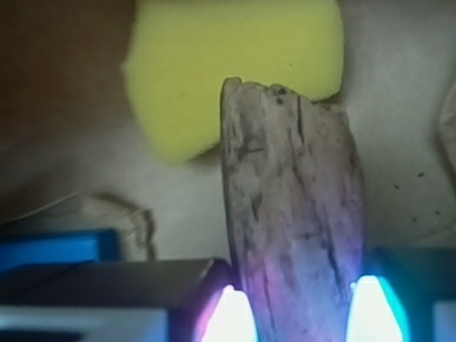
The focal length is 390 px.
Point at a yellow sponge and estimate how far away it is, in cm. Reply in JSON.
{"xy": [279, 34], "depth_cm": 9.5}
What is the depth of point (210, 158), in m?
0.126
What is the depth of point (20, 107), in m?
0.113
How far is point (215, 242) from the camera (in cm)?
12.7
